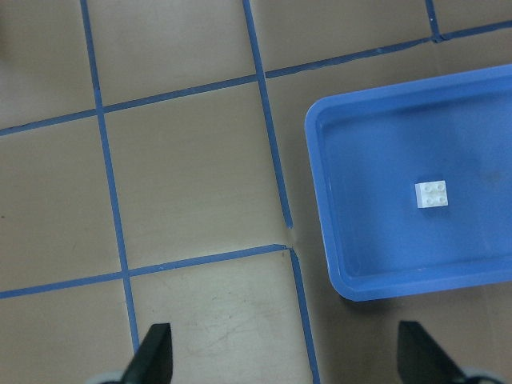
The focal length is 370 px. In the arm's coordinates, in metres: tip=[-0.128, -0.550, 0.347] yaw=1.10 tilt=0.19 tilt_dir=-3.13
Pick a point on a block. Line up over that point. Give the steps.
Block: pixel (430, 194)
Going straight down, the gripper lands at: (289, 249)
Error right in the image ≈ 0.182 m
Error up in the image ≈ 0.074 m
Image right, in the arm's axes = (cos(yaw), sin(yaw)) = (cos(1.10), sin(1.10)) = (0.454, 0.891)
Image up, in the arm's axes = (-sin(yaw), cos(yaw)) = (-0.891, 0.454)
Move = error right * image right + error up * image up = 0.182 * (0.454, 0.891) + 0.074 * (-0.891, 0.454) = (0.017, 0.196) m
Goal = tip + move = (-0.128, -0.550) + (0.017, 0.196) = (-0.111, -0.354) m
Length of the move = sqrt(0.017^2 + 0.196^2) = 0.197 m
Lined up already (within 0.02 m)? 0.197 >= 0.02, so no
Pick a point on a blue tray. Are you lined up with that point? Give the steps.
Blue tray: pixel (382, 140)
Going straight down, the gripper lands at: (289, 249)
Error right in the image ≈ 0.129 m
Error up in the image ≈ 0.149 m
Image right, in the arm's axes = (cos(yaw), sin(yaw)) = (cos(1.10), sin(1.10)) = (0.454, 0.891)
Image up, in the arm's axes = (-sin(yaw), cos(yaw)) = (-0.891, 0.454)
Move = error right * image right + error up * image up = 0.129 * (0.454, 0.891) + 0.149 * (-0.891, 0.454) = (-0.074, 0.183) m
Goal = tip + move = (-0.128, -0.550) + (-0.074, 0.183) = (-0.202, -0.367) m
Length of the move = sqrt((-0.074)^2 + 0.183^2) = 0.197 m
Lined up (within 0.02 m)? 0.197 >= 0.02, so no
